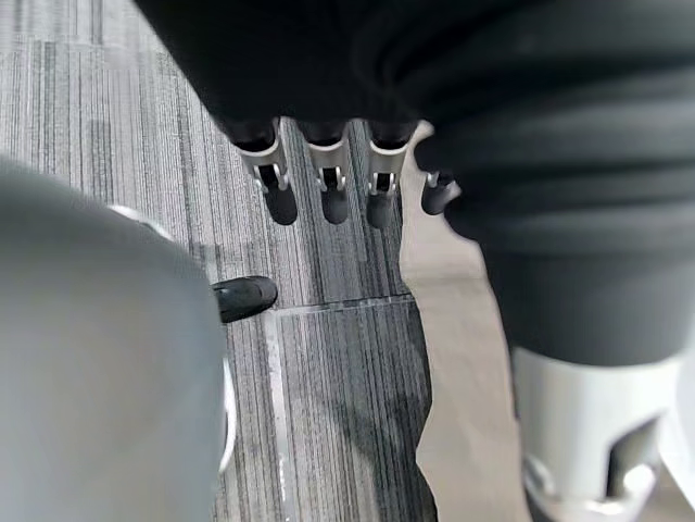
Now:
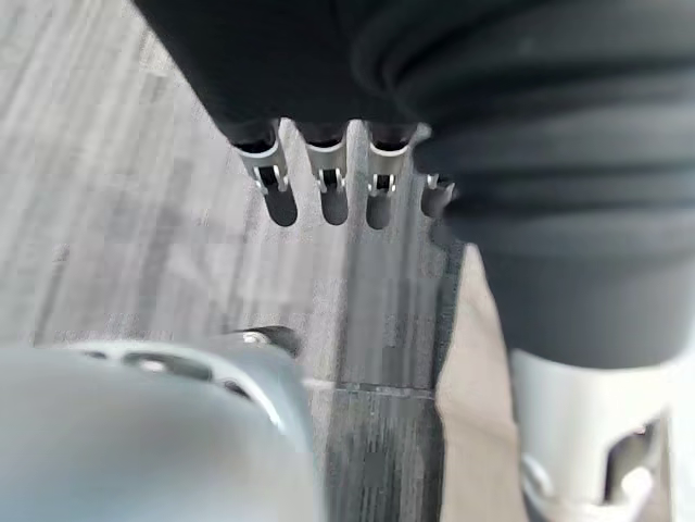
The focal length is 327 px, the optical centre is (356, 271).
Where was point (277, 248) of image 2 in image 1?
[229, 195]
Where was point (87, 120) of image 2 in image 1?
out of view
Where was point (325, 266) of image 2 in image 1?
hidden
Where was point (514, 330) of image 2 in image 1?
on the gripper
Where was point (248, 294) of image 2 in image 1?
[213, 244]
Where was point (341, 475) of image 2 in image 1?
[346, 384]
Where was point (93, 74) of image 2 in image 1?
out of view
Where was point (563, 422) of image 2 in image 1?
on the gripper
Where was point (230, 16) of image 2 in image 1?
on the gripper
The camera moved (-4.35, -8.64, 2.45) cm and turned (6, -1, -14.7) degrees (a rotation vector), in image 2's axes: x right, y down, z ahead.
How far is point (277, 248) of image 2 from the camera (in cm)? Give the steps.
Match in image 1: (229, 195)
Lens distortion: small
Without the rotation = (229, 195) rotated by (-6, 1, 14.7) degrees = (257, 202)
Disparity in y = 202 - 248 = -46 px
Pixels from centre = 202 - 271 = -69 px
Depth = (focal length · move down - pixels from centre · move ahead) / disparity = (327 · (-8.64) - (-69) · 2.45) / (-46) = (-2825.28 - (-169.05)) / (-46) = -2656.23 / (-46) = 57.7 cm
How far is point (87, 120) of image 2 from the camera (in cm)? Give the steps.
Match in image 1: out of view, so can't triangulate
Depth by eye ≈ 53.5 cm
